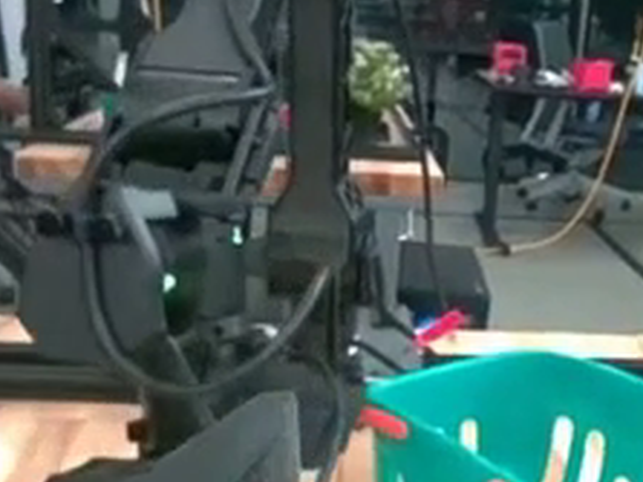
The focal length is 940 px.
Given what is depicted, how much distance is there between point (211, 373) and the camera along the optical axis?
0.437 metres

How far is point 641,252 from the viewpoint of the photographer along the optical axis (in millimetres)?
4537

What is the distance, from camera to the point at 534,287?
376.4cm

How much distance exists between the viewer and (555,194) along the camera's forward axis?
16.557ft

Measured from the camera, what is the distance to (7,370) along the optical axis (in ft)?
2.555

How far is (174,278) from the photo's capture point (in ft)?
1.314

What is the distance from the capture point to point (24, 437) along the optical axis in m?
0.697

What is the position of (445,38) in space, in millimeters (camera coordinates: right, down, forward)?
(637, -1012, 4699)

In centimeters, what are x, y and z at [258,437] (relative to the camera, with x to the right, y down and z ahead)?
(-0.6, 1.9, 9.2)

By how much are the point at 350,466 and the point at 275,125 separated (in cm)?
29.7

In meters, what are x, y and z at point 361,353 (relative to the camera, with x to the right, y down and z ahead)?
(0.035, 0.090, 0.747)

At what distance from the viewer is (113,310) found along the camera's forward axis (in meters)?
0.392

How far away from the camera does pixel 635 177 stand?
5071mm
